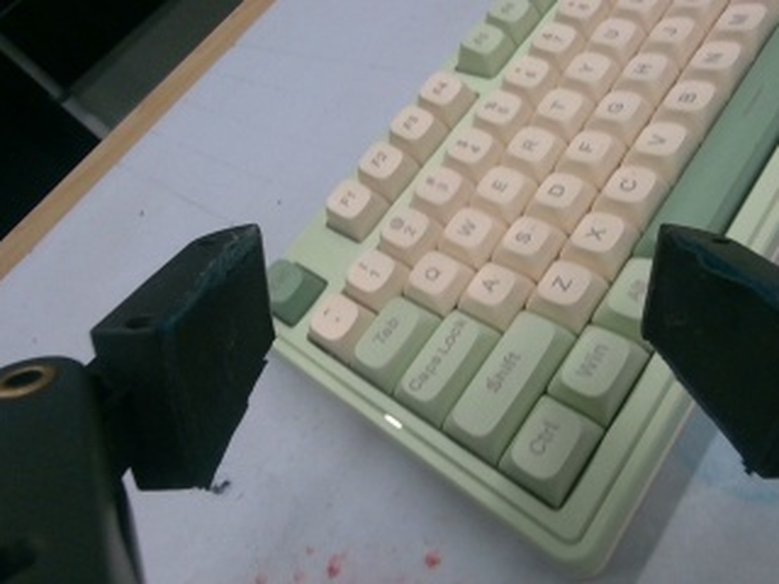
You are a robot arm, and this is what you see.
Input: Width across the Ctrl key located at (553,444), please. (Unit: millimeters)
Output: I'd say 17 millimeters.
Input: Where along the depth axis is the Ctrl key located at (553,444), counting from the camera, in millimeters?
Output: Depth: 127 millimeters.
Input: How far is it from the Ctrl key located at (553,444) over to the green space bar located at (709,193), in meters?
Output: They're about 0.083 meters apart.
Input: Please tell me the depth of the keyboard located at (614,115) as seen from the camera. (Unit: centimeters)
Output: It's about 17.1 centimeters away.
